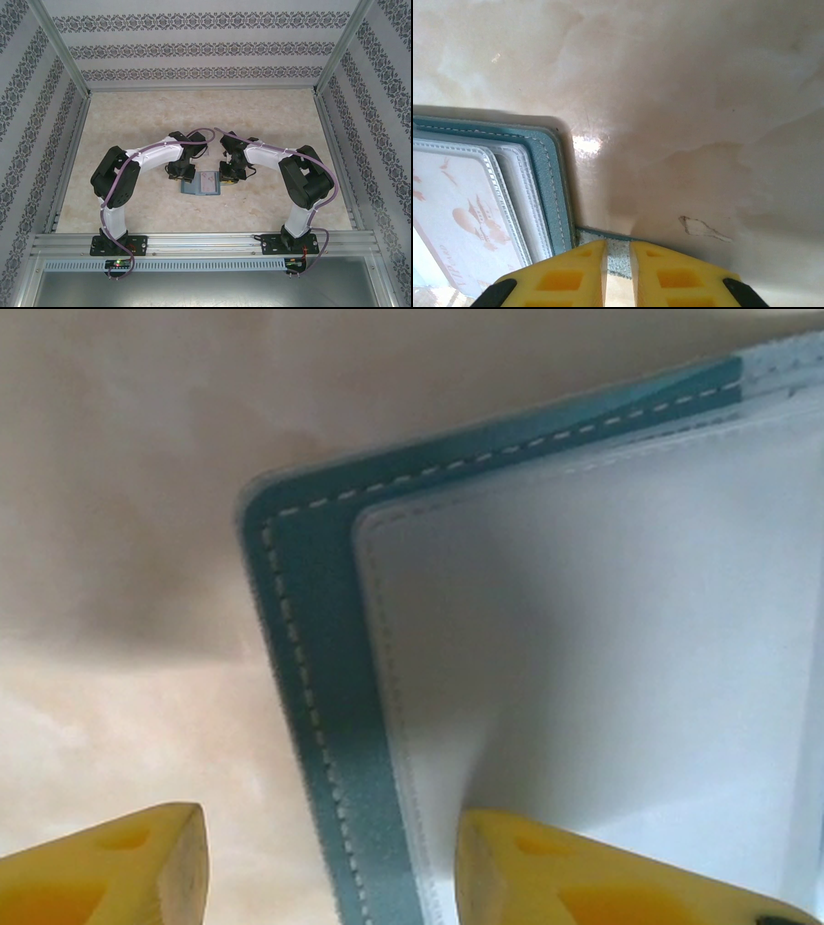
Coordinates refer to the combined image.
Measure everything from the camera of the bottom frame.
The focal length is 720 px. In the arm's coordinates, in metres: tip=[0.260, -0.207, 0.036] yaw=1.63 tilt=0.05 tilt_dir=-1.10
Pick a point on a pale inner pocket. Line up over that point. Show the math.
Pale inner pocket: at (612, 629)
Going straight down, the gripper lands at: (338, 721)
Error right in the picture ≈ 0.037 m
Error up in the picture ≈ 0.026 m
Picture right, in the arm's axes = (cos(yaw), sin(yaw)) = (cos(1.63), sin(1.63)) = (-0.059, 0.998)
Picture up, in the arm's axes = (-sin(yaw), cos(yaw)) = (-0.998, -0.059)
Move = error right × picture right + error up × picture up = 0.037 × (-0.059, 0.998) + 0.026 × (-0.998, -0.059) = (-0.028, 0.035) m
Target = tip + move = (0.260, -0.207) + (-0.028, 0.035) = (0.232, -0.172) m
Length of the move = √((-0.028)² + 0.035²) = 0.045 m
Lined up already (within 0.02 m)? 0.045 ≥ 0.02, so no
